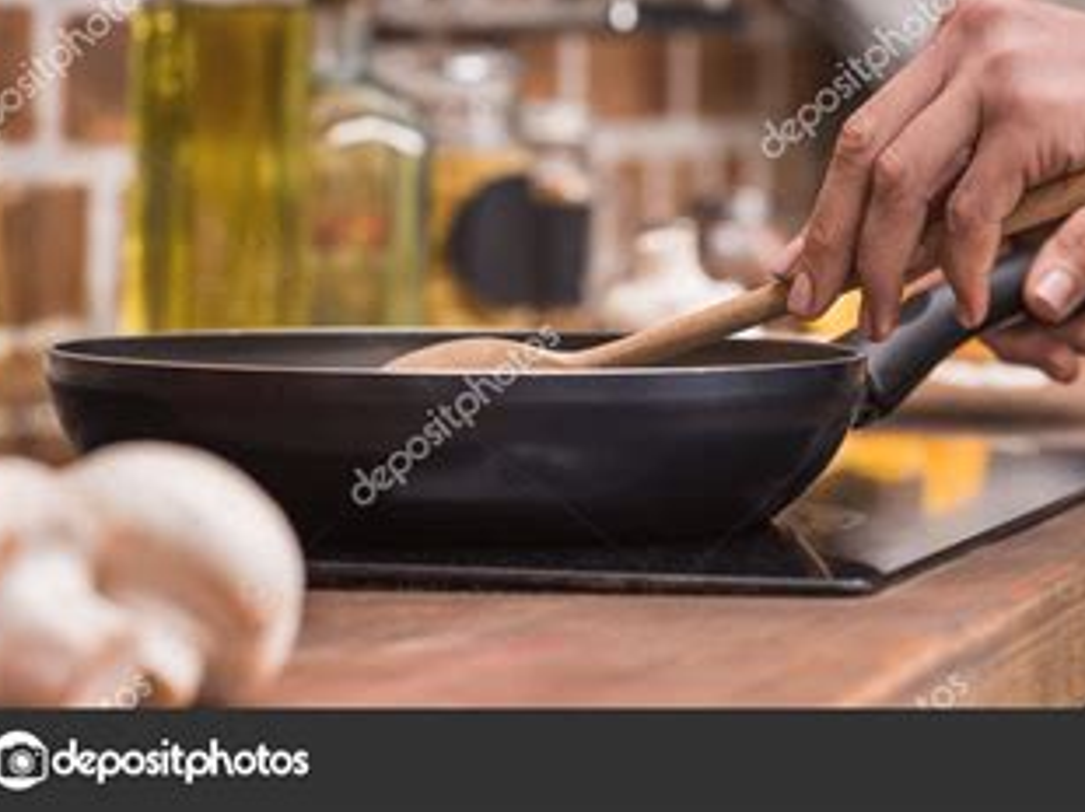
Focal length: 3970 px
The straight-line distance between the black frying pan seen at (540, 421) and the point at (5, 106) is 70.5 centimetres.
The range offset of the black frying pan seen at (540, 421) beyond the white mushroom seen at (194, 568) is 19.3 centimetres.
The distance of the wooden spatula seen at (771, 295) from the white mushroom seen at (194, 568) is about 29.3 centimetres.
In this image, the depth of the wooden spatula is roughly 119.7 centimetres.
